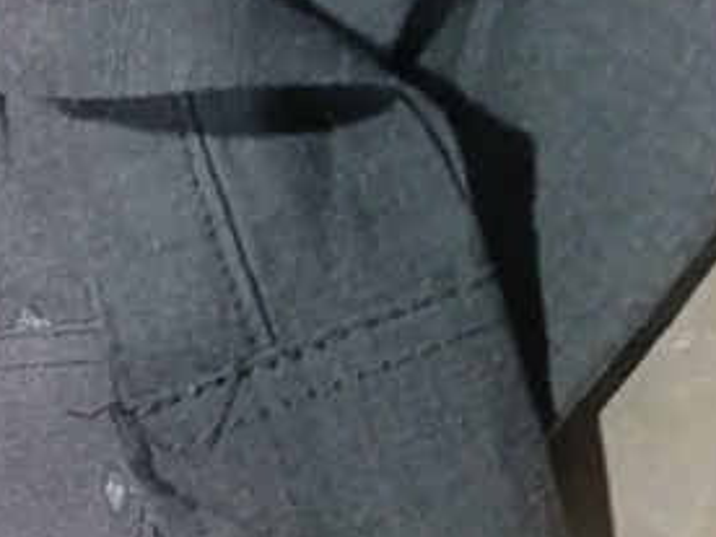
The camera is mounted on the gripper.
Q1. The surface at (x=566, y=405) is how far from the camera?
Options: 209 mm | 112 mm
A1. 112 mm

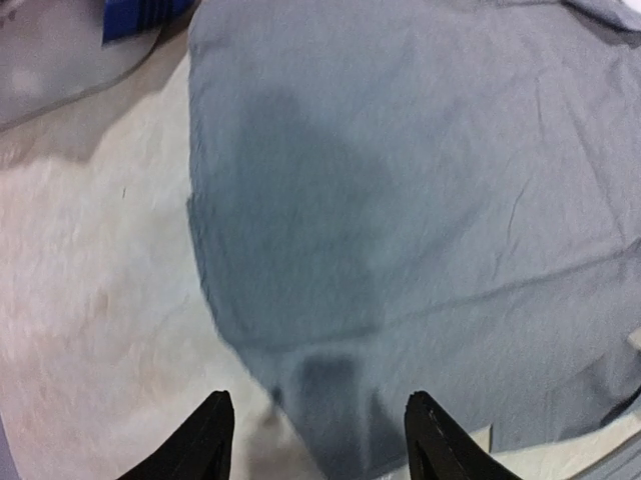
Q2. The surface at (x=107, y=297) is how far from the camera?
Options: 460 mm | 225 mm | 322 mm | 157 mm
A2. 225 mm

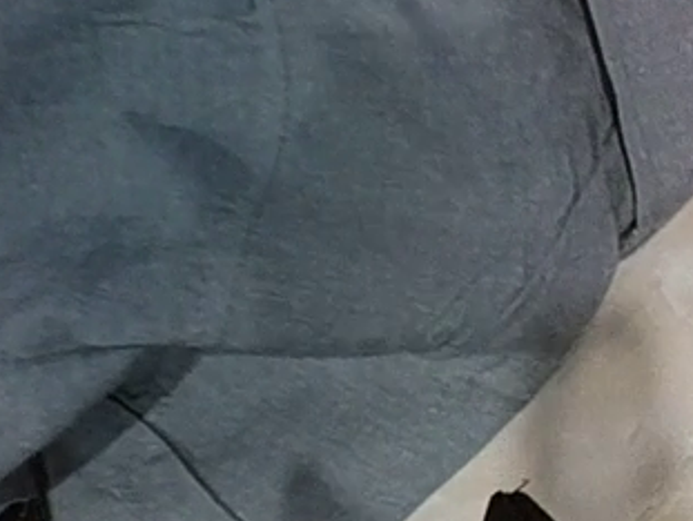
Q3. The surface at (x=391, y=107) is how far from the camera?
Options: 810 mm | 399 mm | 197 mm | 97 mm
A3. 197 mm

